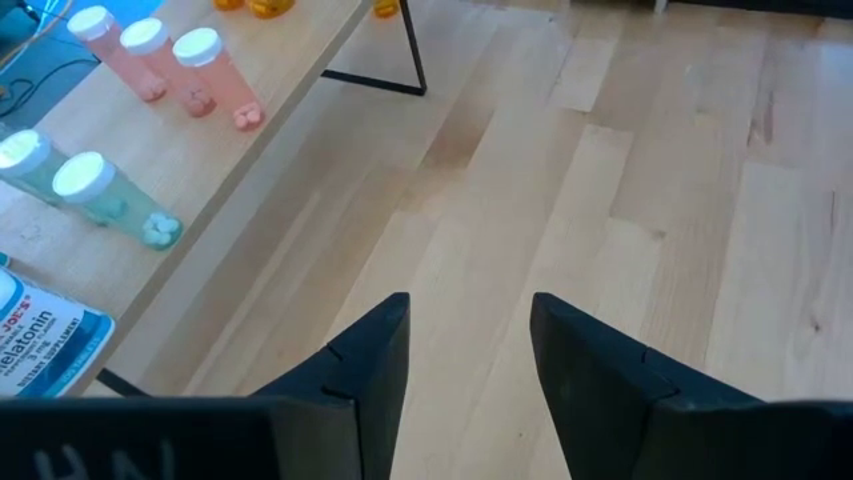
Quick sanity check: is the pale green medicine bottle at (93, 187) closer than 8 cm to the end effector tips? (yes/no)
no
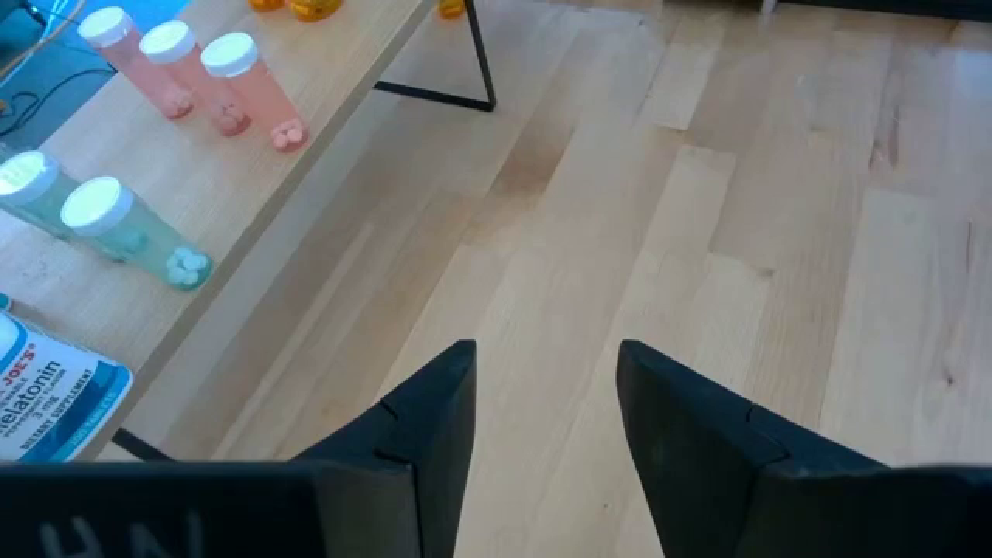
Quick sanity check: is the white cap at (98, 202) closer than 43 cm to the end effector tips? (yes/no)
yes
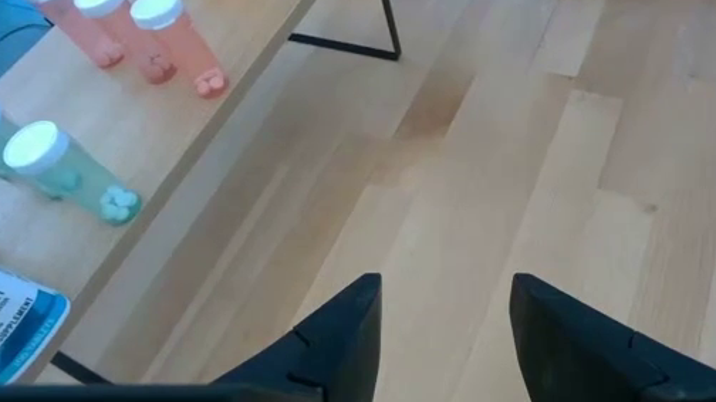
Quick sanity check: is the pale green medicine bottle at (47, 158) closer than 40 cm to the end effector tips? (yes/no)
yes
